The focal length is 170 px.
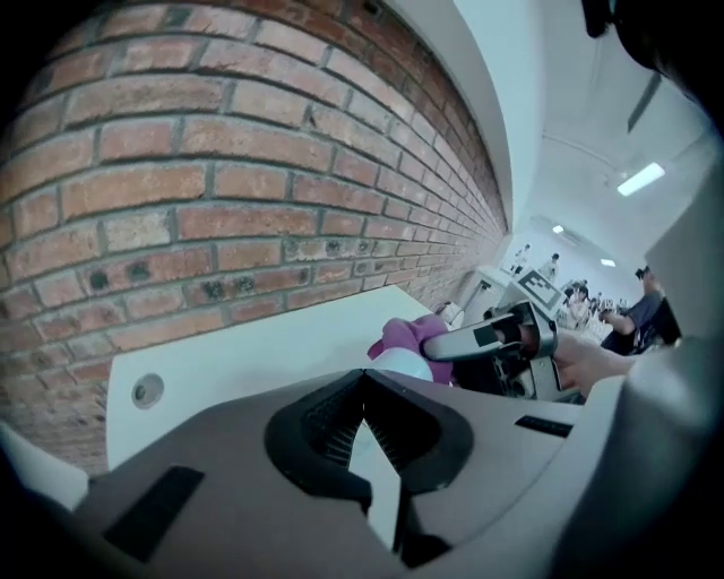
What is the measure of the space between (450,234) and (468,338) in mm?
817

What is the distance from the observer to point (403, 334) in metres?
0.179

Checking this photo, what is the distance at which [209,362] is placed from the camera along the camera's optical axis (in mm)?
226

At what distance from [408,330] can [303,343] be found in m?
0.233

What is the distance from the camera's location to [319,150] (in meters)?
0.240

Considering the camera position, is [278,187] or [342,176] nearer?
[278,187]

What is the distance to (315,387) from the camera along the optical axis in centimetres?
8.0

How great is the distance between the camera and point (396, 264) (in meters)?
0.594

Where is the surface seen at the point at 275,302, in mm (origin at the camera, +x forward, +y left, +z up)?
(347, 183, -31)

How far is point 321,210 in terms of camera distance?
309 millimetres

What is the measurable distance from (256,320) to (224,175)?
0.916 ft

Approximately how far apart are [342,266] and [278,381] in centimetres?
29.0

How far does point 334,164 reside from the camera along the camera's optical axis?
0.886 ft

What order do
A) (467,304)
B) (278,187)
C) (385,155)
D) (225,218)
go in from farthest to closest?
(467,304)
(385,155)
(278,187)
(225,218)

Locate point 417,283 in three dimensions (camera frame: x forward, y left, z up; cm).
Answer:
(82.6, -28.8, 2.4)

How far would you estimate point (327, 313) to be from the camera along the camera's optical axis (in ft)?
1.379

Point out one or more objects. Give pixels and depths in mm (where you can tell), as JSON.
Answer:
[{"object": "cloth", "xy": [408, 334], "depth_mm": 179}, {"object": "fan", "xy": [404, 362]}]

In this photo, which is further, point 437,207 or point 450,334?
point 437,207
